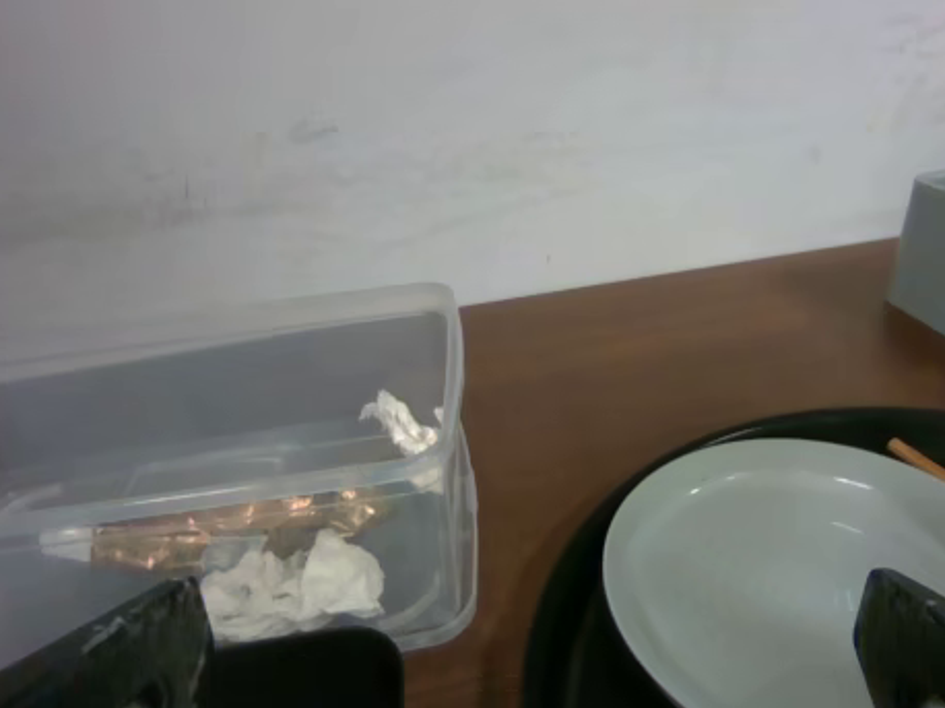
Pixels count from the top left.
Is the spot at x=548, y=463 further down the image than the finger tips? No.
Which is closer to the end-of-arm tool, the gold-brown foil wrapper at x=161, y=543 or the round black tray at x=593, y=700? Go with the round black tray.
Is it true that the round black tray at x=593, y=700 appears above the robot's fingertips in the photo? No.
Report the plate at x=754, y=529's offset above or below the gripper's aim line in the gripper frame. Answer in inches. The up/down offset of the plate at x=754, y=529 from the tool axis, in the gripper's frame, is 5.9 inches down.
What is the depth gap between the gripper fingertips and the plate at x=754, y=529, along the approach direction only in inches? Roughly 7.9 inches ahead of the tips.
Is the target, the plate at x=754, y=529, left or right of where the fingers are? The answer is right.
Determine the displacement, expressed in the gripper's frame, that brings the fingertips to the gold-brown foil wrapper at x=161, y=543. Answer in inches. Shift 6.6 inches to the left, 5.0 inches down and 6.4 inches forward.
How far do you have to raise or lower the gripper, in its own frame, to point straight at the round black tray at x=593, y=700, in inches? The up/down move of the end effector in its own frame that lines it up with the round black tray at x=593, y=700 is 6.4 inches down.
